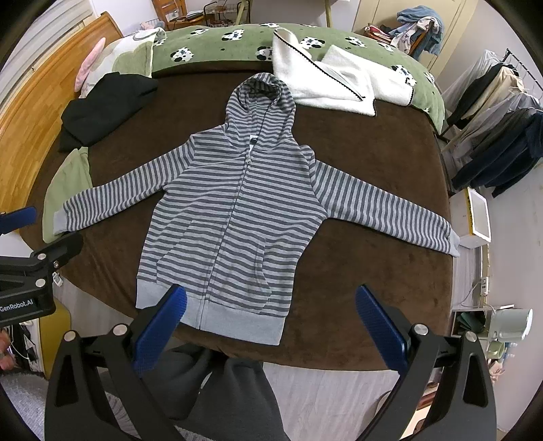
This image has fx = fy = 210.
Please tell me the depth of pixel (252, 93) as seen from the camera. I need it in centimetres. 60.8
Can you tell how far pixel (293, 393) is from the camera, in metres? 0.722
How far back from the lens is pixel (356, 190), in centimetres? 53.4
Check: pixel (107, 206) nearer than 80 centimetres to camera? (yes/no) Yes
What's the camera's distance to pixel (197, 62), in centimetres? 63.7
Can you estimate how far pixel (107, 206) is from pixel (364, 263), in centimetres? 75.5
